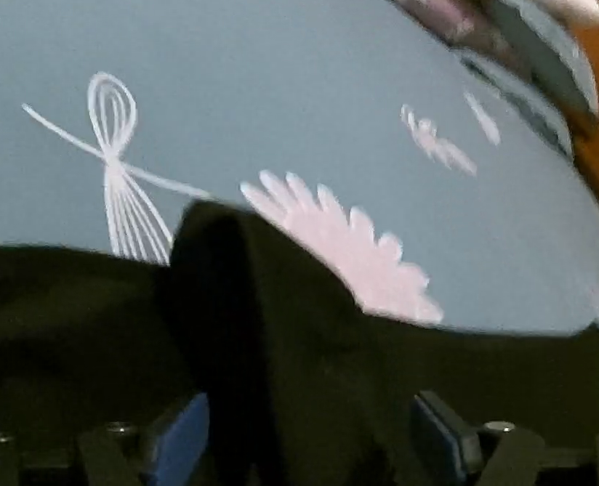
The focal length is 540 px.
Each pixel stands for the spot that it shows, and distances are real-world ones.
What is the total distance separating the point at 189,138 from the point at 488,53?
102.1 centimetres

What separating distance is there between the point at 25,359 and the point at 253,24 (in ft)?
1.22

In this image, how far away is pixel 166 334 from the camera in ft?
0.57

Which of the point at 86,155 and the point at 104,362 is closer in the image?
the point at 104,362

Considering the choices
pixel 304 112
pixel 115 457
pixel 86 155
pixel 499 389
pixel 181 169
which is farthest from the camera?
pixel 304 112

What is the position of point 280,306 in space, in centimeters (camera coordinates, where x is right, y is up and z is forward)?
(-0.6, -1.9, 16.7)

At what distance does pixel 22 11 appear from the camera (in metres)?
0.25

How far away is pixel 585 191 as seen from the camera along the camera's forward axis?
111.1cm

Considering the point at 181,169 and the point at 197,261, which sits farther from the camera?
the point at 181,169

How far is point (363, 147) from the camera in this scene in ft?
1.36

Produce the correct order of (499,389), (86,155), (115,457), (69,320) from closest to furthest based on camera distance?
(115,457) → (69,320) → (86,155) → (499,389)

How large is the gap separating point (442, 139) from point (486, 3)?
662 mm

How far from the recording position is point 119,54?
0.916 ft

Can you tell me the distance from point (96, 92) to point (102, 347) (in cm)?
14.3

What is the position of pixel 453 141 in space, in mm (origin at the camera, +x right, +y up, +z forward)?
(175, 118, 597)

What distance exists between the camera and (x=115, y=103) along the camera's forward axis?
250 millimetres

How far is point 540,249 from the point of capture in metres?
0.58

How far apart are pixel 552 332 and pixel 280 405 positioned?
37.6 centimetres

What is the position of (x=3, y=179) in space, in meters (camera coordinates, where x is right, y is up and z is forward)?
(-0.110, 0.025, 0.179)

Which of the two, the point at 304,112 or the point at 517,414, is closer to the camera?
the point at 517,414

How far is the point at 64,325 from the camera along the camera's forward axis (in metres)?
0.15

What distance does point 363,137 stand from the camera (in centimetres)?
42.6

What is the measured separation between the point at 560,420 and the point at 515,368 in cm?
5.9
